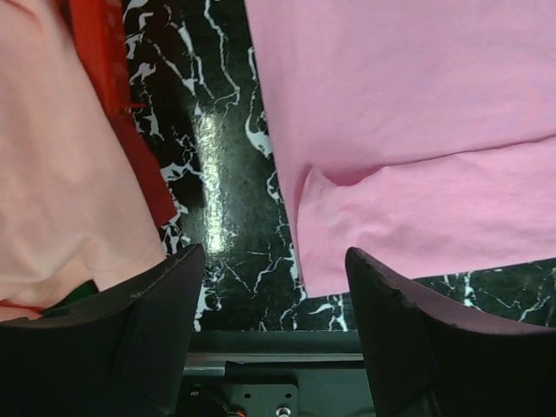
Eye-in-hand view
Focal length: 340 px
What is the distance between the camera and the point at (x=183, y=270)?
The point at (x=183, y=270) sits 11.9 cm from the camera.
Taking depth into account, what's the distance between the point at (x=425, y=87) and the point at (x=294, y=221)?
Straight-line distance, the point at (x=425, y=87) to the point at (x=294, y=221): 14.3 cm.
What distance is there between the point at (x=367, y=244) and the point at (x=183, y=270)?
A string stretched from the point at (x=367, y=244) to the point at (x=183, y=270) would measure 19.5 cm.
Please tell me the depth of the point at (x=348, y=21) as seen from the camera.
In camera coordinates, the point at (x=348, y=21) has a depth of 23.8 cm.
What's the distance to the point at (x=190, y=275) from the camera position?
As far as I can tell, the point at (x=190, y=275) is 12.7 cm from the camera.
Length of the straight line joining the point at (x=348, y=21) and the point at (x=190, y=275)?
The real-world distance between the point at (x=348, y=21) and the point at (x=190, y=275) is approximately 21.0 cm.
